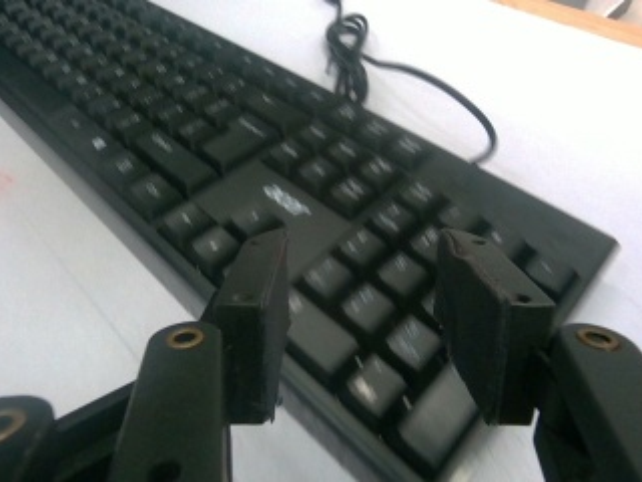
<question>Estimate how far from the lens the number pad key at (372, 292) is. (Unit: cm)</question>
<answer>15.2 cm</answer>
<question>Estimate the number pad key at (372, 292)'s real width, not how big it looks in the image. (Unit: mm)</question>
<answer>14 mm</answer>
